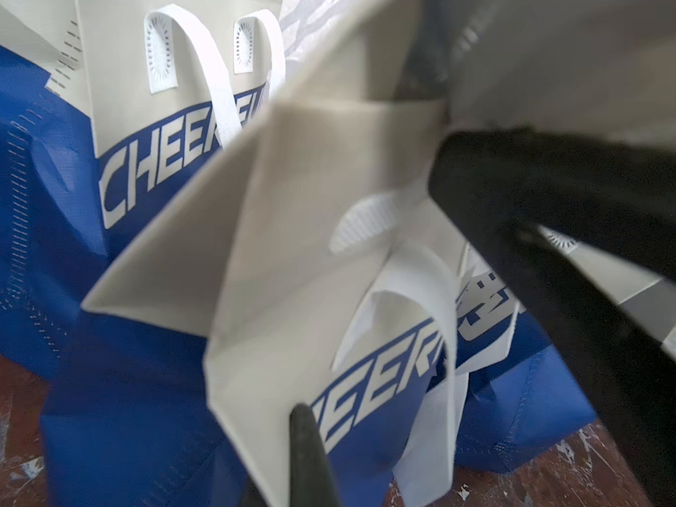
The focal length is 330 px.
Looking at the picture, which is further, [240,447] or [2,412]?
[2,412]

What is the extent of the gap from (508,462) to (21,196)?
40.4 centimetres

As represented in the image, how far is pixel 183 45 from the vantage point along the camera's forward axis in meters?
0.157

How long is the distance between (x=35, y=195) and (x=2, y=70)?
5.3cm

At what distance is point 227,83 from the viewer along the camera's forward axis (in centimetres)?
16.5

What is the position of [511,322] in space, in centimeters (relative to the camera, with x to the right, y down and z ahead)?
(11.6, 4.3, 25.0)

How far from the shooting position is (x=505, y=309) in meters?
0.259

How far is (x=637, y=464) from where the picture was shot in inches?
2.61

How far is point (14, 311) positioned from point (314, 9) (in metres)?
0.447

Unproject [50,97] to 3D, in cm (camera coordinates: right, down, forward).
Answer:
(-13.3, -6.8, 13.2)

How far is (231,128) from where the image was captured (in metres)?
0.176

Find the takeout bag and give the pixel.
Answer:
(269, 257)

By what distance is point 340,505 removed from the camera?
6.6 cm

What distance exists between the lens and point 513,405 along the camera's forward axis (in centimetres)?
26.9

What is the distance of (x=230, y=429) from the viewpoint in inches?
2.40

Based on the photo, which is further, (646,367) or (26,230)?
(26,230)

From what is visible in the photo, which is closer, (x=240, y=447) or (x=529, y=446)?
(x=240, y=447)

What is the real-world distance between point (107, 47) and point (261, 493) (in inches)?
5.43
